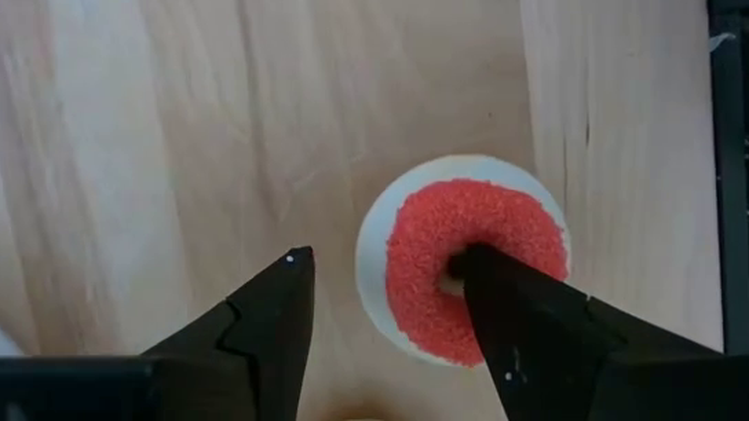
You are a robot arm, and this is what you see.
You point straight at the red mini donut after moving 16mm to the right and 13mm up.
